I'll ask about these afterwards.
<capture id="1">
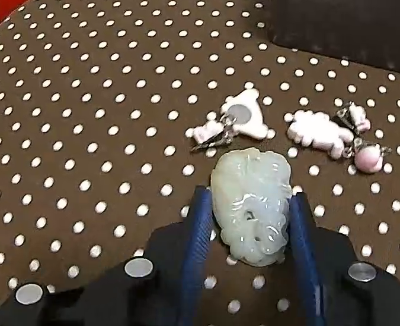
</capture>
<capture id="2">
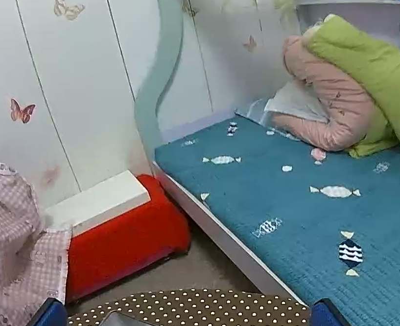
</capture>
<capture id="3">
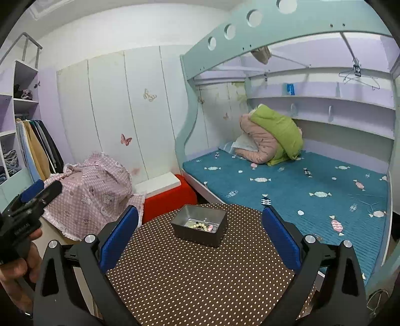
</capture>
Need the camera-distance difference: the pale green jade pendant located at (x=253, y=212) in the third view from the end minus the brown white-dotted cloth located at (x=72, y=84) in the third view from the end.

-4.2 cm

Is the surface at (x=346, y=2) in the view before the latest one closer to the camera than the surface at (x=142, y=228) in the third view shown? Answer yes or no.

No

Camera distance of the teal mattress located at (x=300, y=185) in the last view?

96.0 cm

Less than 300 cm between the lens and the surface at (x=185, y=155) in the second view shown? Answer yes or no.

Yes

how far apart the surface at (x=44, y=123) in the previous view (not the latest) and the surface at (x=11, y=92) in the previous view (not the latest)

22.1 cm

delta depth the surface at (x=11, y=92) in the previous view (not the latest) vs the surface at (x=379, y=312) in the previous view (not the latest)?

63.8 cm

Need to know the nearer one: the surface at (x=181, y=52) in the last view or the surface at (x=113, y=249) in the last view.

The surface at (x=113, y=249) in the last view

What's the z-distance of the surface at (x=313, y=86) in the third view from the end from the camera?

16.0 cm

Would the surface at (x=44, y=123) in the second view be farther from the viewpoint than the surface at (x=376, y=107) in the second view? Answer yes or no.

Yes

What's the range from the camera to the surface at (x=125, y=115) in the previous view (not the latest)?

144.3 cm

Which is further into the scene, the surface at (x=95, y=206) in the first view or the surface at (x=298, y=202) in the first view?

The surface at (x=95, y=206) in the first view

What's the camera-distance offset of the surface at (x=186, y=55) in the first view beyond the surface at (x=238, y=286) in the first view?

5.2 cm

